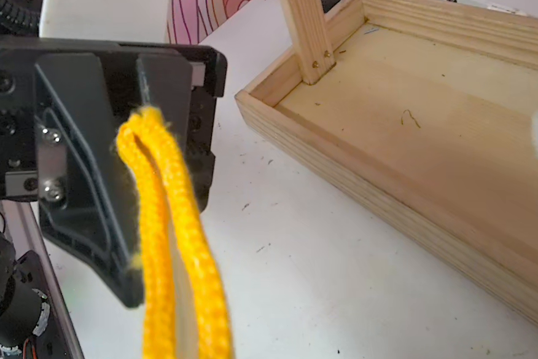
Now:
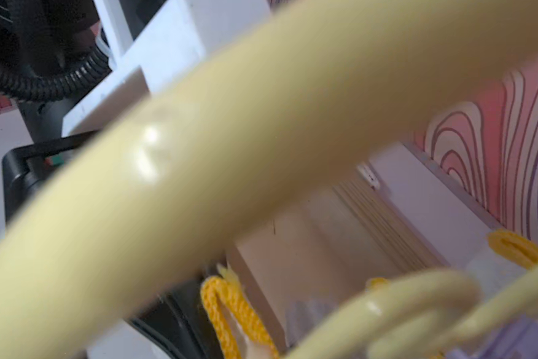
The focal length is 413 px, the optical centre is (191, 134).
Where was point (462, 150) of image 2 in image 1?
out of view
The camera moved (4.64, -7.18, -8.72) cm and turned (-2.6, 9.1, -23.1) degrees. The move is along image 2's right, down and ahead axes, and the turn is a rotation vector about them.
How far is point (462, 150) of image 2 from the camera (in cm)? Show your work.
Same point in image 1: out of view, so can't triangulate
Depth by eye ~ 63.2 cm
